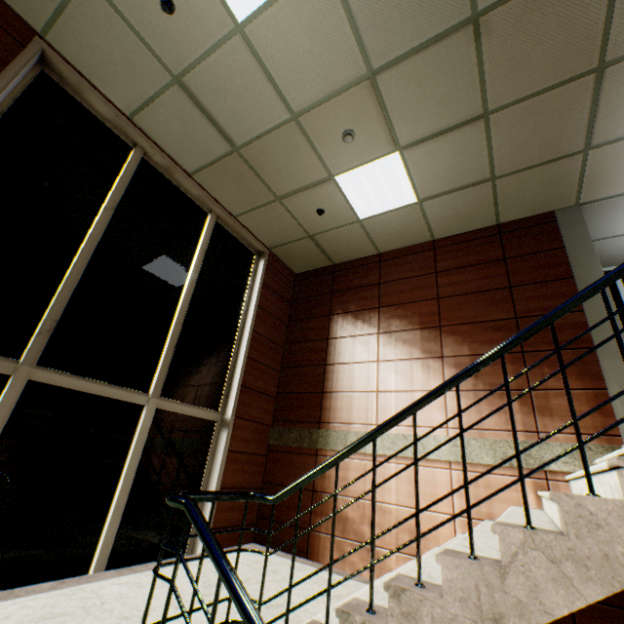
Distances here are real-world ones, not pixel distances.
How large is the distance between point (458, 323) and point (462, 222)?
1708mm

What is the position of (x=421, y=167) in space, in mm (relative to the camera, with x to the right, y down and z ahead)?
(1513, -1998, 4305)

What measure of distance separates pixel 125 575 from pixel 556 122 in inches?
266

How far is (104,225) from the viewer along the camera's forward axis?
3.80m

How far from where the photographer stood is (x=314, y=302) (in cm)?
645

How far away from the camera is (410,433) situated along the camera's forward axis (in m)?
4.42

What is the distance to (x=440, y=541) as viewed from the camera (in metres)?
3.74

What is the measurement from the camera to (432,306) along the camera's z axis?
507cm

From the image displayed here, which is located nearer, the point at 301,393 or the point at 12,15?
the point at 12,15

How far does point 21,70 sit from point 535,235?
21.8ft

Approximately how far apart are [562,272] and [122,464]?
616cm

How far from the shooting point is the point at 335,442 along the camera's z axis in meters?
4.90

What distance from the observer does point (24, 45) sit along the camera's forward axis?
10.7 feet

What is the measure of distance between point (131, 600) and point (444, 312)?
16.2 feet

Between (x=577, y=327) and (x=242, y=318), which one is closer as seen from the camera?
(x=577, y=327)

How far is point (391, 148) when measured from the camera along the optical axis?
4105mm

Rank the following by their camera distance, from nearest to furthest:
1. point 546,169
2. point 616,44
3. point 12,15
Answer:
point 616,44 → point 12,15 → point 546,169

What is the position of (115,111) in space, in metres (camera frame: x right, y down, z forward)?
(-2.50, -2.55, 3.96)

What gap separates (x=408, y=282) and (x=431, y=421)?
7.73ft

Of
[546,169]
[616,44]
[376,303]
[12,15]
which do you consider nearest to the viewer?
[616,44]

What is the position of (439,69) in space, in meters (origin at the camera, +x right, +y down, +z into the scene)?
(1.33, -2.53, 3.26)

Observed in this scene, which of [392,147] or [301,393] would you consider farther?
[301,393]

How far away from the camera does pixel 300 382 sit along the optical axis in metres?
5.77
